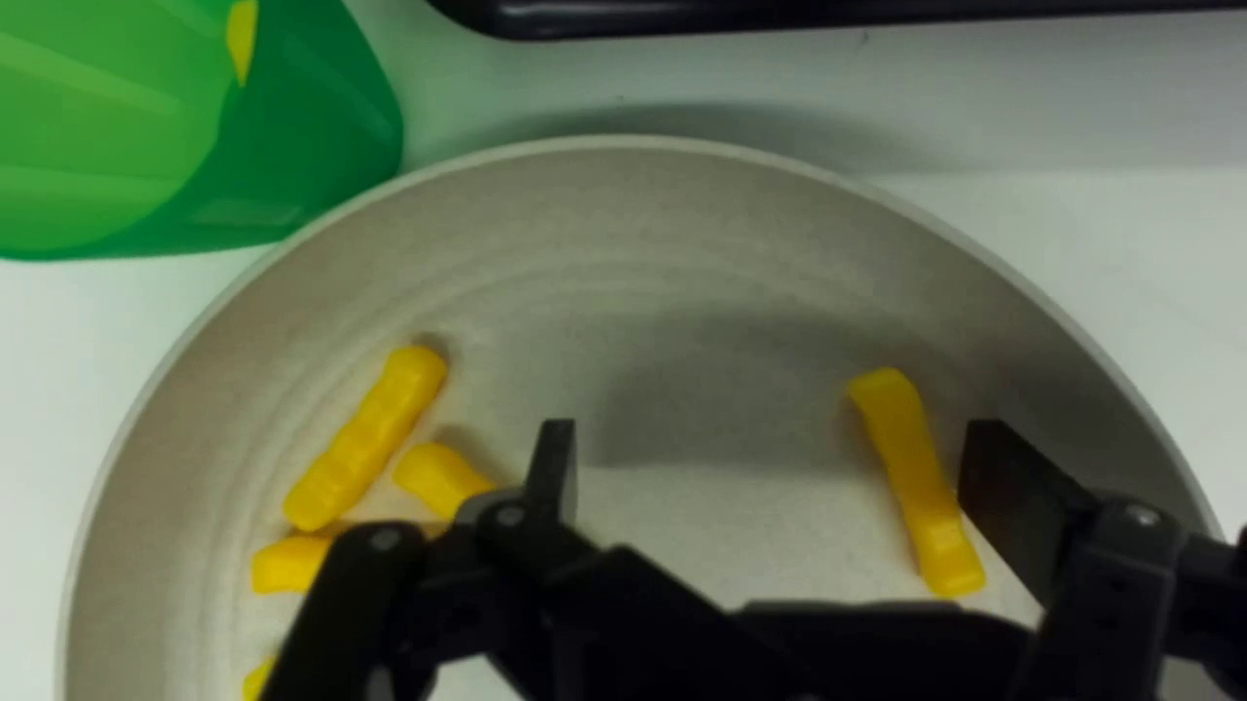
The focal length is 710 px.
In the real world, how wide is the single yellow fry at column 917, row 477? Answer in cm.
1.2 centimetres
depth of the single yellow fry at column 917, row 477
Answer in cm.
16.4 centimetres
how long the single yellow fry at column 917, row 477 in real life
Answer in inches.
2.2 inches
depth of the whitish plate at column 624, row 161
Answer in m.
0.144 metres
